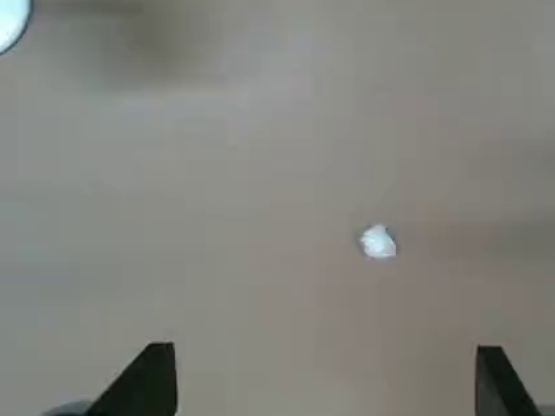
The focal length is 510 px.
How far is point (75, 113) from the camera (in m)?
0.539
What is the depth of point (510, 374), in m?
0.120
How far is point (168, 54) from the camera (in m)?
0.520
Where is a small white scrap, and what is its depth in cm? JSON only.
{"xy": [378, 245], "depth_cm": 52.2}
